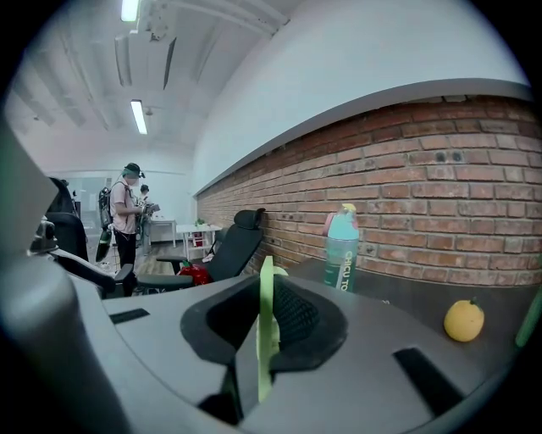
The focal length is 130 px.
Using depth, how far is pixel column 179, row 114 from pixel column 338, row 157? (Unit: centimeters) Answer in a sentence.
My estimate is 343 cm.
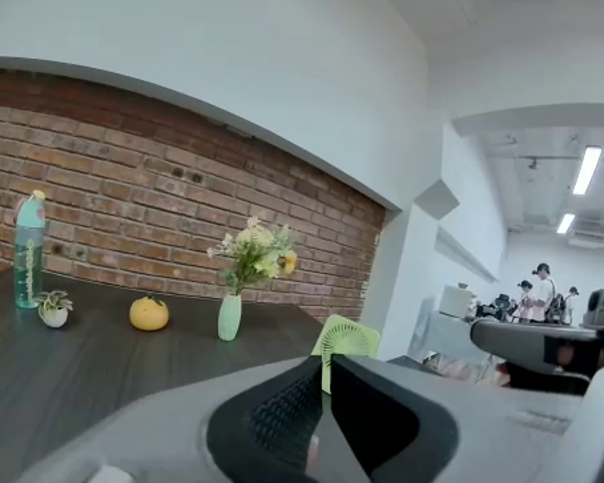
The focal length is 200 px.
Using depth, how far is pixel column 361, row 333 from pixel column 294, row 200? (Unit: centimeters) Answer in a sentence.
My estimate is 68 cm.
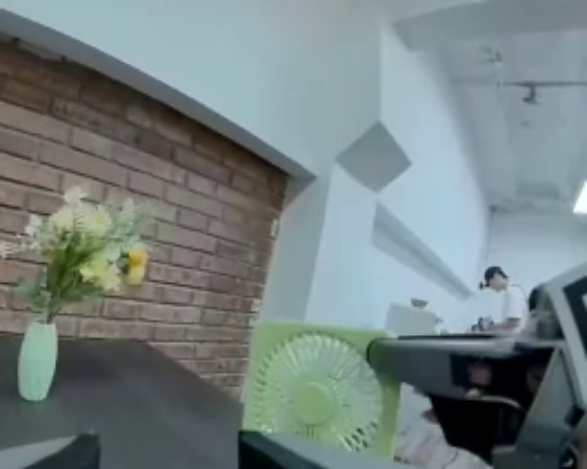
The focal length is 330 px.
Using depth, how far is pixel column 310, row 238 from pixel column 390, row 427? (Unit: centimeters) Answer in a sentence.
My estimate is 105 cm.
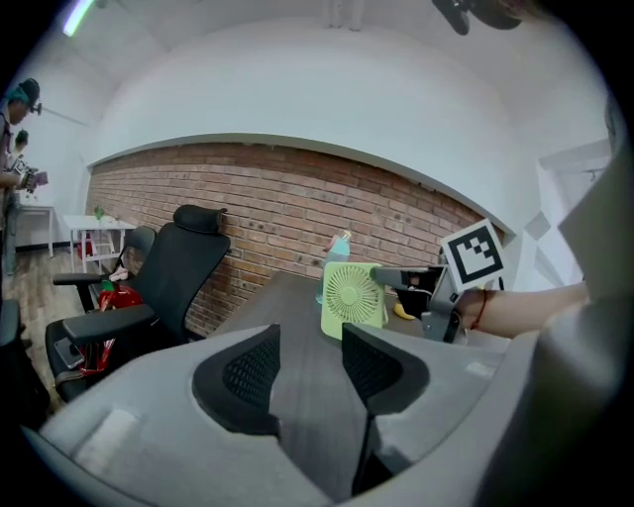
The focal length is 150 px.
Using depth, how far is pixel column 211, row 143 from pixel column 338, row 270? (Unit: centimeters) Answer in a sentence.
My estimate is 114 cm.
